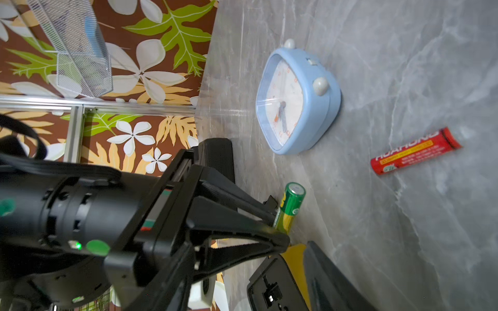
Q: To extend this photo's scene beyond the gripper, continuing away from the alarm, should I add canvas on the right or left edge?
A: Left.
Q: If the alarm were removed, would the number of items to the right of the gripper, from the camera's view, go down?
A: Yes.
Q: If you pan a magnifier upward starting at the photo's bottom edge, which of the green battery at (x=294, y=193) or the alarm does it pass over first?
A: The green battery.
Q: Of the green battery at (x=294, y=193) and the alarm, is the green battery at (x=294, y=193) the one that isn't nearer the camera?
A: No.
Q: Suppose both were swapped for identical balls at the same spots. Which ball would appear tinier, the alarm or the green battery at (x=294, y=193)?
A: The alarm.
